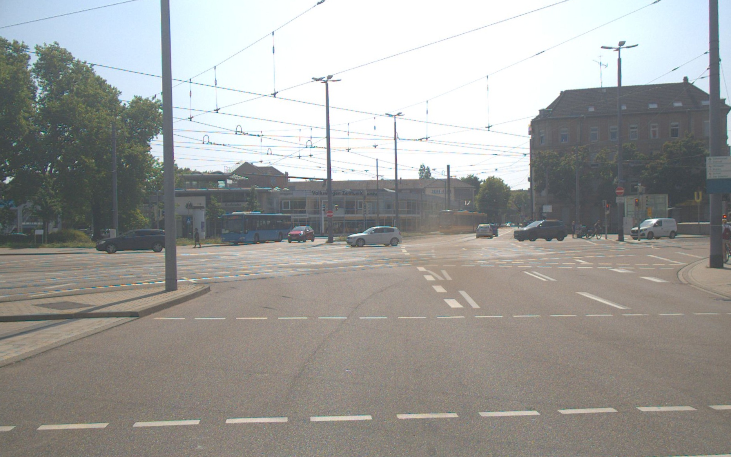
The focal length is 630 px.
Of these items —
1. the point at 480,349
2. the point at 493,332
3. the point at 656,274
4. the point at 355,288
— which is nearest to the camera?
the point at 480,349

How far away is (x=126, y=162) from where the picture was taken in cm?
7130

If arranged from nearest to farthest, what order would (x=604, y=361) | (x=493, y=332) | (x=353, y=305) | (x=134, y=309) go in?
(x=604, y=361) < (x=493, y=332) < (x=134, y=309) < (x=353, y=305)

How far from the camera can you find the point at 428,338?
29.2 feet

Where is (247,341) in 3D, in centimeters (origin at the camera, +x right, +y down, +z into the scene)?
(-159, 146, 859)

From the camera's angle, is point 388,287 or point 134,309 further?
point 388,287

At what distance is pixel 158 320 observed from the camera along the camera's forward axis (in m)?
10.6

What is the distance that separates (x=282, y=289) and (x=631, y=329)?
339 inches

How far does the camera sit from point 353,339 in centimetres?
885

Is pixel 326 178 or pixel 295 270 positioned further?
pixel 326 178

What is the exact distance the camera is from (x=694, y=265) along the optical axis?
920 inches

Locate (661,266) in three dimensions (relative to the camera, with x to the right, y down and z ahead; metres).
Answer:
(10.82, 1.32, 23.04)

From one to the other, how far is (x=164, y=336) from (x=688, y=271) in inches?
715

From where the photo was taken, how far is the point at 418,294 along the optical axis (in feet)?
48.7

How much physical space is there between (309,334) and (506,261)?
1736 cm

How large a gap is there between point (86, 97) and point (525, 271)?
63350mm

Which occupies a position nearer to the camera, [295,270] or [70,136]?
[295,270]

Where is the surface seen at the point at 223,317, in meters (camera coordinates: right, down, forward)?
(-2.45, 1.47, 10.94)

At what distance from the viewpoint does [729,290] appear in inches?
617

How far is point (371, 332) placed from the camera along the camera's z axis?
9448 millimetres

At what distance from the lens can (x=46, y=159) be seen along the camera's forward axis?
6322cm

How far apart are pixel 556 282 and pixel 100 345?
42.3 ft

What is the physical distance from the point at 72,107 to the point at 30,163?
6845 millimetres
